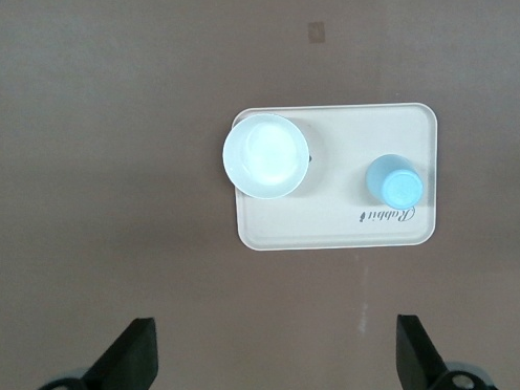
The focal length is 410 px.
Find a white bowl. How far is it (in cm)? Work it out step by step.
Pixel: (266, 156)
Edge pixels: (222, 156), (309, 156)
Apparent size = 309 − 222 = 87 px
True size ≈ 12.1 cm
Distance from the camera = focal length × true size / apparent size = 410 × 12.1 / 87 = 57.0 cm
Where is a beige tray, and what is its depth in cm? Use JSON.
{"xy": [332, 229], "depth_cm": 63.4}
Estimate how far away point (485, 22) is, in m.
0.586
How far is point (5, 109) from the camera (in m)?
0.602
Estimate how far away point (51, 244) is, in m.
0.636
